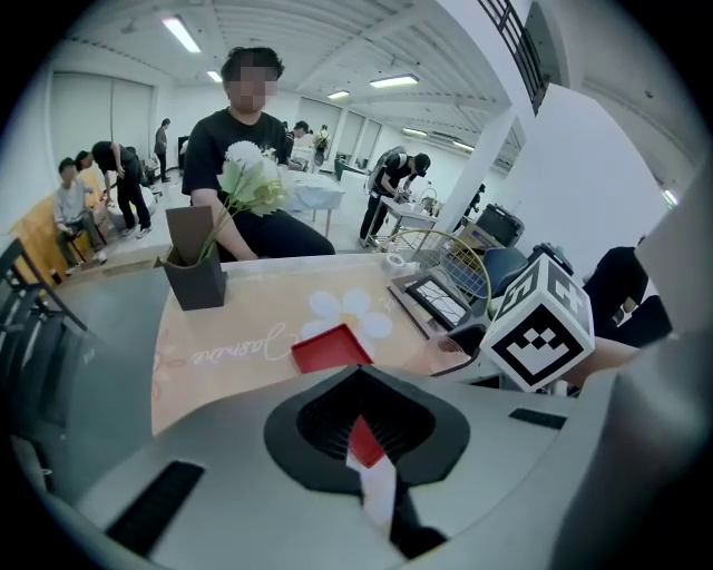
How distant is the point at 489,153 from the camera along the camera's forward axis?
1.429 meters

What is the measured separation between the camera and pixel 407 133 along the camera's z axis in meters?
4.216

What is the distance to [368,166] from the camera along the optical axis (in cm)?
513.5

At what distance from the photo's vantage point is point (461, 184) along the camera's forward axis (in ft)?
5.972

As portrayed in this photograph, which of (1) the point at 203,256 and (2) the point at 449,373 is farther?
(1) the point at 203,256

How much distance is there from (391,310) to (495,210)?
2275 millimetres

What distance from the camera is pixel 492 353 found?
0.102 metres

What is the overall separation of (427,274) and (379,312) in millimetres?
196

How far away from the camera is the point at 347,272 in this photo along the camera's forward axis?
0.416 metres

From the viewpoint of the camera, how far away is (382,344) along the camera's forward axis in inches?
11.77

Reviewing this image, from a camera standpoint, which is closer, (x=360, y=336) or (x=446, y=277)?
(x=360, y=336)

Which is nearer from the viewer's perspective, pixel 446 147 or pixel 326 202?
pixel 326 202

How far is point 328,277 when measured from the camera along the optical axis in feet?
1.258

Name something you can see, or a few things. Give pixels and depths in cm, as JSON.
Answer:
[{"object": "red tray", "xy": [331, 349], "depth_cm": 26.1}, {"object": "pinkish cup", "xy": [452, 349], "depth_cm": 21.4}]

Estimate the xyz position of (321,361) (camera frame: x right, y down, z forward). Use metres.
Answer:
(-0.057, 0.118, 0.242)

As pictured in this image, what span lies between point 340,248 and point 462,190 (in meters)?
1.792

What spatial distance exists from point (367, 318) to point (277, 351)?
17.5 centimetres

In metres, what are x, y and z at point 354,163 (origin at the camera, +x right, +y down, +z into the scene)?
(-0.123, -4.175, 5.030)
